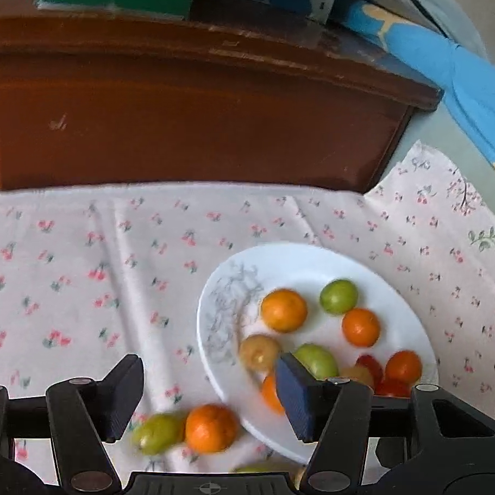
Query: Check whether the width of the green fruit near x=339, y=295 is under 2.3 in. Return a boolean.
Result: True
